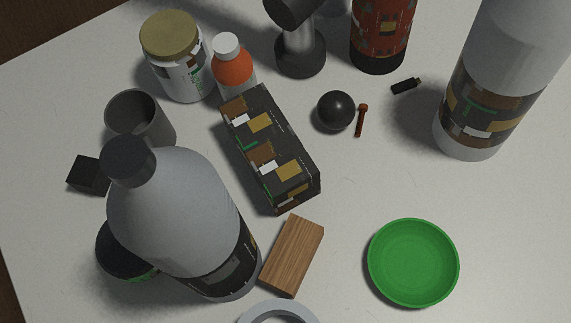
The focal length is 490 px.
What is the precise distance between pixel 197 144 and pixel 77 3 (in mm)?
1399

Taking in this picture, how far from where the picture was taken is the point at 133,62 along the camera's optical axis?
0.70m

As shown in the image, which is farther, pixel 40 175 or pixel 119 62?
pixel 119 62

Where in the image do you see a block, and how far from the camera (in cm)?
(291, 255), 54.1 cm

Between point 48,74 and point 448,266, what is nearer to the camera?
point 448,266

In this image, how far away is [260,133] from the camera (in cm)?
56.2

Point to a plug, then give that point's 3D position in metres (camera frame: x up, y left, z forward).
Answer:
(405, 85), at (0.100, -0.157, 0.643)

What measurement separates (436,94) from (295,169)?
235mm

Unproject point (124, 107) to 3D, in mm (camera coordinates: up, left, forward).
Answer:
(68, 202, 612)

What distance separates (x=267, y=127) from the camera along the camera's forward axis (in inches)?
22.23

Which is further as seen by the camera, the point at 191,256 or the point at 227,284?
the point at 227,284

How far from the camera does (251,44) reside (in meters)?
0.70

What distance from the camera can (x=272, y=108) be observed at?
1.884ft

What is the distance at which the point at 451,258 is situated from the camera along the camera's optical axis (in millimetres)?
542

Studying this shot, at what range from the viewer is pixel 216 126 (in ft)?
2.13

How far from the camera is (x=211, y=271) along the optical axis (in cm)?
41.7

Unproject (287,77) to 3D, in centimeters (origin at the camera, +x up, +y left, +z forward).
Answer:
(11.6, -0.3, 67.3)

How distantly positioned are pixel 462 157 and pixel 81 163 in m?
0.47

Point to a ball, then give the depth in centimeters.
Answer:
(335, 110), 59.2 centimeters

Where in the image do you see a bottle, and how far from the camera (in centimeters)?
(231, 66), 56.1 centimeters

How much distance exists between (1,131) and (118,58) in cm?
18.9
